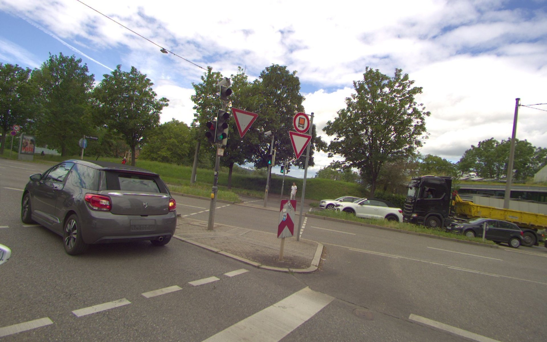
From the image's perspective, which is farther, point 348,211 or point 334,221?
point 348,211

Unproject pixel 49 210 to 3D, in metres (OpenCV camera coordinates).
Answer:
(-3.95, 0.53, 4.93)

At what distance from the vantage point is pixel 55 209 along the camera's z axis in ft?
15.8

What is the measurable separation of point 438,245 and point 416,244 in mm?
1489

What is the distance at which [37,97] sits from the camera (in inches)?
1411

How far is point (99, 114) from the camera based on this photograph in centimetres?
2499

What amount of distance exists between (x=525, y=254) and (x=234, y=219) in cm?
1469

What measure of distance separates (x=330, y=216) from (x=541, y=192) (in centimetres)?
3288

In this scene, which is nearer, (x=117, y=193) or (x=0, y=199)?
(x=117, y=193)

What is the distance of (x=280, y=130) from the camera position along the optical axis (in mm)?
27715

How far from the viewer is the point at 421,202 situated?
779 inches

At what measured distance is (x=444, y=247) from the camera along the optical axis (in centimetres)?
1249

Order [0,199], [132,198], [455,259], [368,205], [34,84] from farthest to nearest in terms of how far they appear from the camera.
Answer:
[34,84]
[368,205]
[455,259]
[0,199]
[132,198]

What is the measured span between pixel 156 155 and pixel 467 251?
65.7 metres

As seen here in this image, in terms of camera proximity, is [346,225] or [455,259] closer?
[455,259]

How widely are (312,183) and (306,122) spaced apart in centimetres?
2577

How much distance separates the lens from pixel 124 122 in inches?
967

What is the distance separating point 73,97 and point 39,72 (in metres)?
4.13

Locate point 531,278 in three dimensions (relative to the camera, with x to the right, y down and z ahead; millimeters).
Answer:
(8273, 3100, 9074)

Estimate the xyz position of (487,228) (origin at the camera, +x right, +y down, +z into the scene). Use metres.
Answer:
(11.53, 2.58, 15.28)

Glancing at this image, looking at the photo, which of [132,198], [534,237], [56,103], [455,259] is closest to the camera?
[132,198]

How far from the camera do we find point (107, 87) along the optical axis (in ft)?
80.4

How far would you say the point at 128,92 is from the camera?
2691 cm
